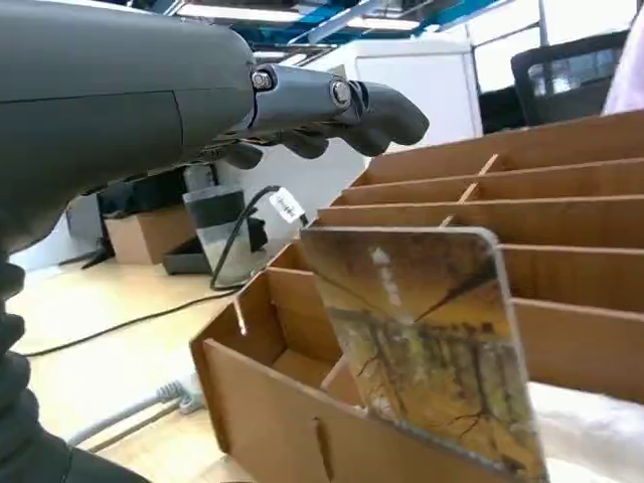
the spot at pixel (368, 237) depth (from camera) (cm) ... 9
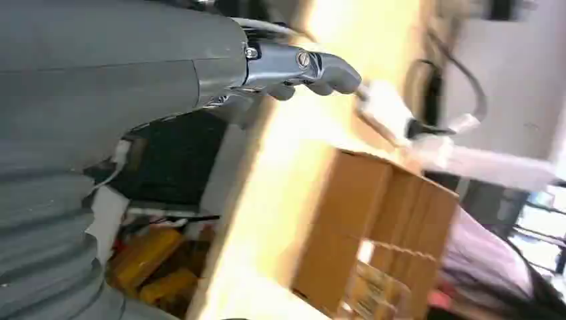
the spot at pixel (386, 302) depth (from camera) (cm) ... 31
